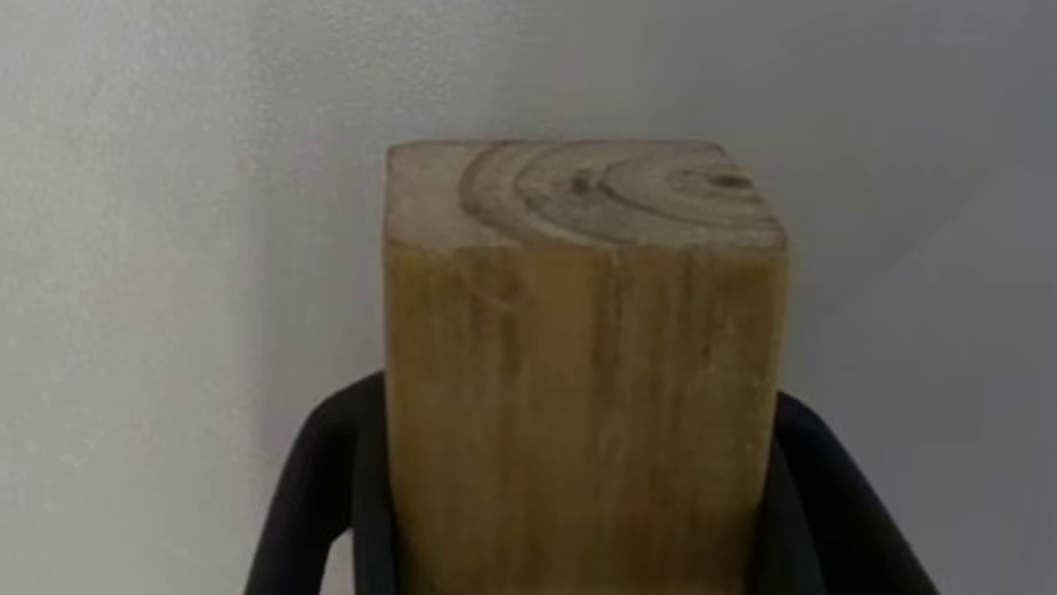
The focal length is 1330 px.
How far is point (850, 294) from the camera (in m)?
0.128
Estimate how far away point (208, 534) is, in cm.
14.5
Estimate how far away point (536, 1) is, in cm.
11.9
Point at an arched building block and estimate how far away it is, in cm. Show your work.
Position in the image: (579, 501)
Opposite edges: (395, 505), (758, 505)
Span in the image = 758 − 395 = 363 px
True span ≈ 2.8 cm
Depth = focal length × true span / span in the image = 1330 × 2.8 / 363 = 10.3 cm
